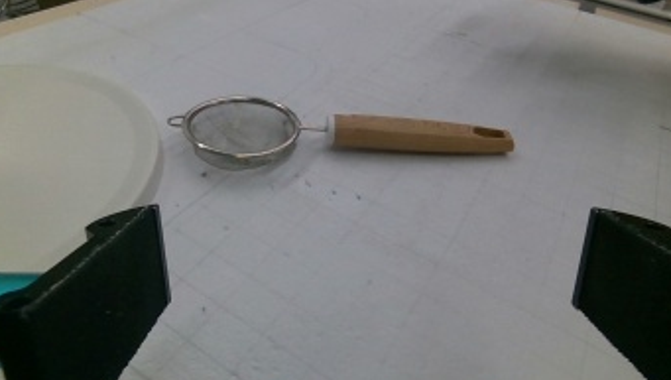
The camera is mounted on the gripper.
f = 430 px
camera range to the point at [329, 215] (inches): 9.2
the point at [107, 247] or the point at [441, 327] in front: point at [107, 247]
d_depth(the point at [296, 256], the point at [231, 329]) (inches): 1.3
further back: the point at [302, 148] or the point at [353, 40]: point at [353, 40]
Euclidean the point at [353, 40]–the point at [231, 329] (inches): 12.2
